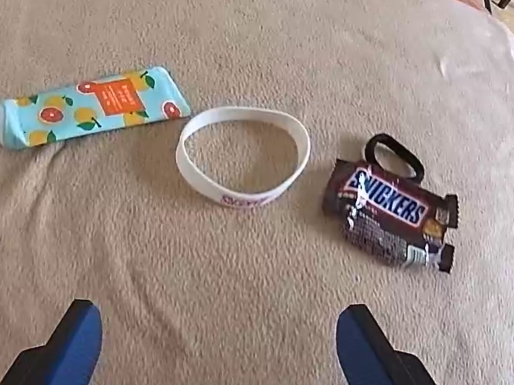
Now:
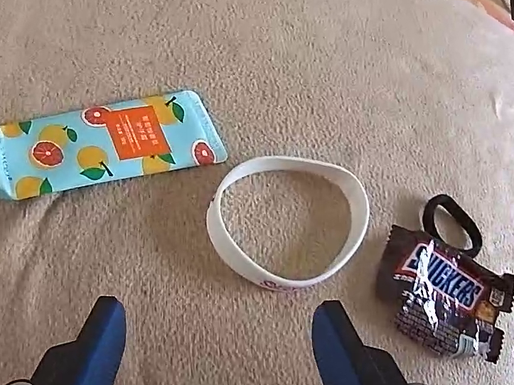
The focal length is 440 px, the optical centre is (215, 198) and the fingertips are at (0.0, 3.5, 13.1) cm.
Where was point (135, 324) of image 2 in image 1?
[122, 232]
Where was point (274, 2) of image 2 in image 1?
out of view
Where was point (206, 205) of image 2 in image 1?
[175, 146]
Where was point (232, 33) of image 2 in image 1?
[192, 22]
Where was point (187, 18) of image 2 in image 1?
[155, 13]
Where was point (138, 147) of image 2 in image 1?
[120, 107]
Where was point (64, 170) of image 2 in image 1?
[64, 124]
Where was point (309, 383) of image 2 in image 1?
[269, 280]
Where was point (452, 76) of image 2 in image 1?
[395, 44]
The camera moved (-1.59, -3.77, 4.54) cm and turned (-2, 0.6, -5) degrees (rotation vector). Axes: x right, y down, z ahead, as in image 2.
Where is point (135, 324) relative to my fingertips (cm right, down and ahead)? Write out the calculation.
Same point in image 1: (122, 232)
Lens distortion: small
Corrected for the turn = (122, 232) rotated by (2, -0.6, 5) degrees = (115, 208)
Disparity in y = 208 - 324 = -116 px
Pixels from centre = 208 - 198 = 10 px
Depth = (focal length * move down - pixels from centre * move ahead) / disparity = (440 * (-3.77) - 10 * 4.54) / (-116) = (-1658.8 - 45.4) / (-116) = -1704.2 / (-116) = 14.7 cm
Right of the camera ≈ -2.8 cm
Down from the camera ≈ 4.4 cm
From the fingertips = (right, down, depth) - fingertips = (-2.8, 4.4, 14.7) - (0.0, 3.5, 13.1) = (-2.8, 0.9, 1.6) cm
Between the fingers? maybe
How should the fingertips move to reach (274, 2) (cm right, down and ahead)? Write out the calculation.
Same point in image 1: out of view, so can't triangulate
Depth ≈ 24.0 cm
Right of the camera ≈ 3.5 cm
Down from the camera ≈ -11.6 cm
From the fingertips = (right, down, depth) - fingertips = (3.5, -11.6, 24.0) - (0.0, 3.5, 13.1) = (3.5, -15.1, 10.9) cm
Between the fingers? no
